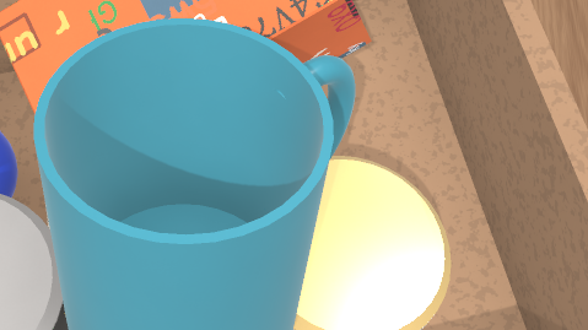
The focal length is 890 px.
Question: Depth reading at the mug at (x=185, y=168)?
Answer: It's roughly 33.8 cm from the lens.

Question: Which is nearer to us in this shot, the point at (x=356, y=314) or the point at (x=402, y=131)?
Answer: The point at (x=356, y=314) is closer to the camera.

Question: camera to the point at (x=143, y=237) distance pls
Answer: It's roughly 22.9 cm from the lens.

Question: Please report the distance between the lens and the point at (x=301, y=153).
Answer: The camera is 29.1 cm from the point at (x=301, y=153).

